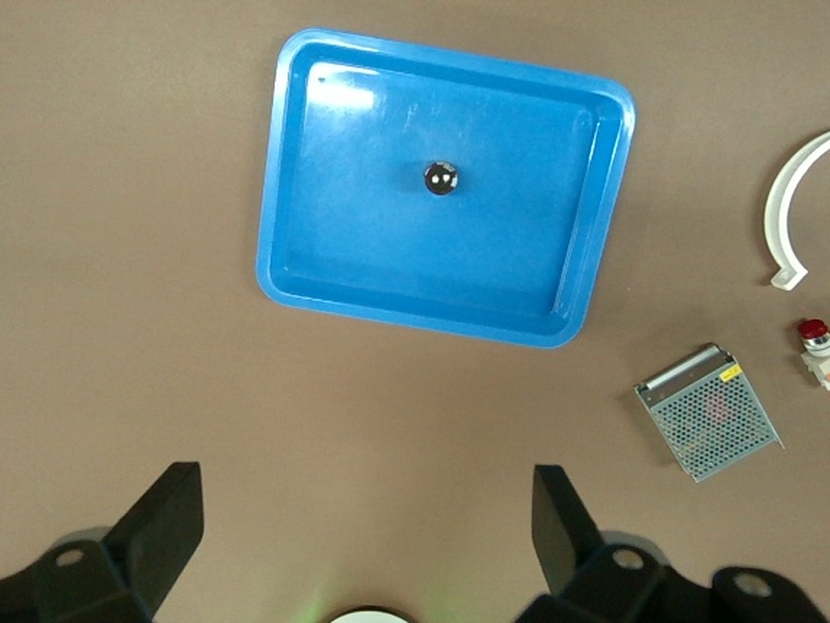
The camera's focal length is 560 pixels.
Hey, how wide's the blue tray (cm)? 33.5 cm
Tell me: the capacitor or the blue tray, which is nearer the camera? the capacitor
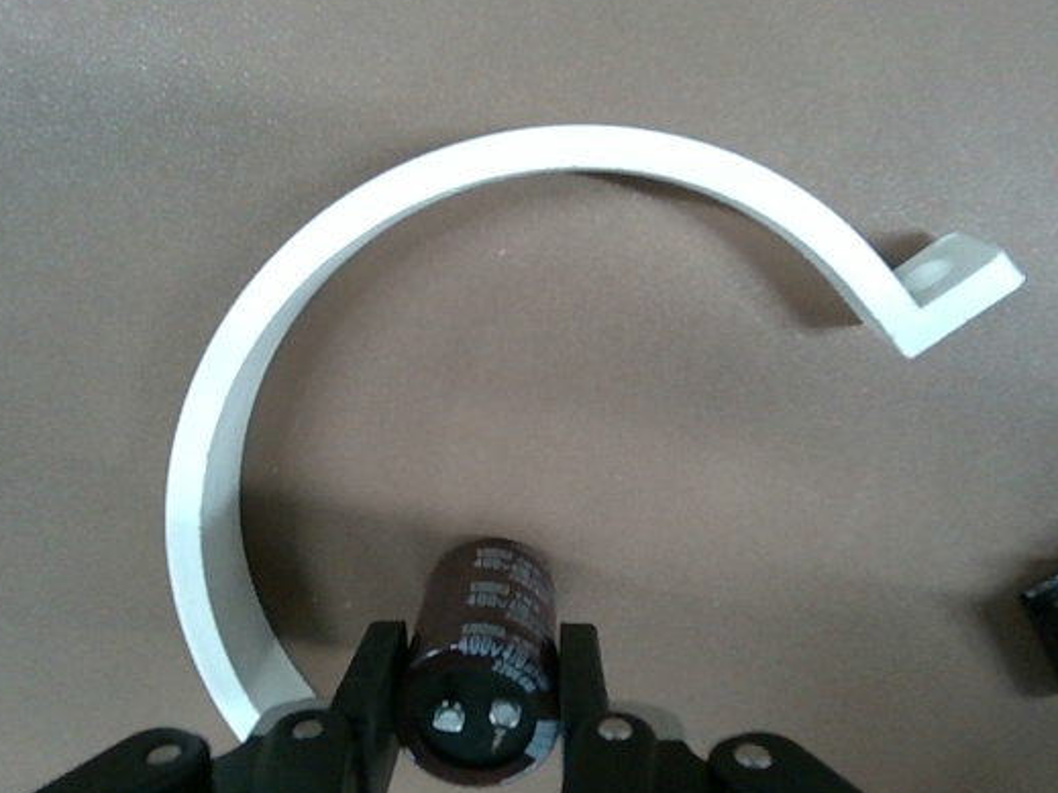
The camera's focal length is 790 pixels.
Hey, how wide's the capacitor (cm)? 2.7 cm
